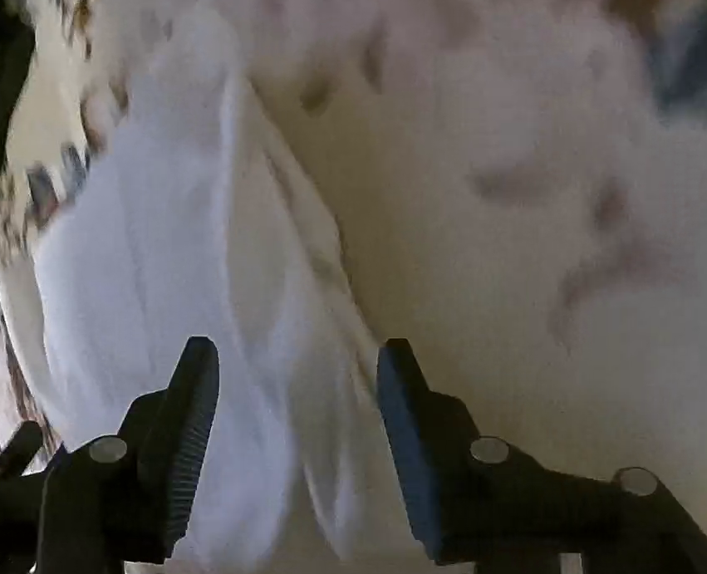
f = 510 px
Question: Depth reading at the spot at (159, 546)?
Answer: ~6.6 centimeters.

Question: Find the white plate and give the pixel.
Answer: This photo doesn't show any white plate.

